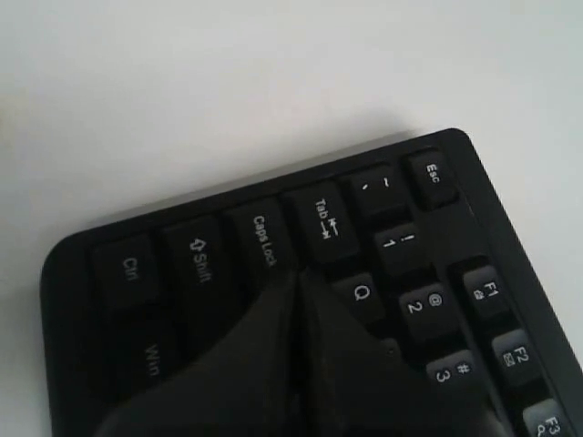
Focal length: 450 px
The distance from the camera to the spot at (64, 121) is 153 mm.
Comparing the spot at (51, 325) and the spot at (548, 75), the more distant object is the spot at (548, 75).
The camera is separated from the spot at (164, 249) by 127 mm.
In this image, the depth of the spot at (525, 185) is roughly 166 mm.
